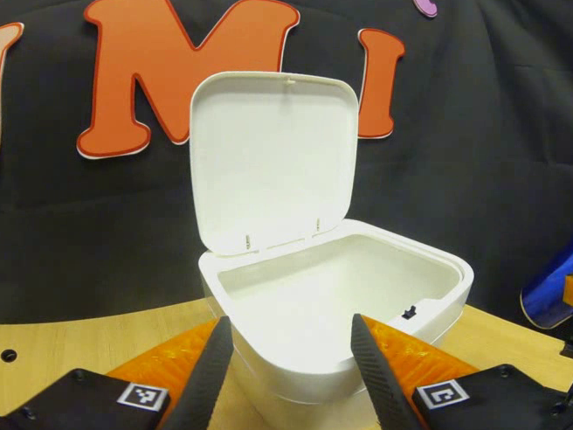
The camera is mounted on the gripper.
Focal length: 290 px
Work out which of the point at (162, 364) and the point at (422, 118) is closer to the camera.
The point at (162, 364).
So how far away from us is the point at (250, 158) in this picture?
26.3 centimeters.
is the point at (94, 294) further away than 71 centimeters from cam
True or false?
False.
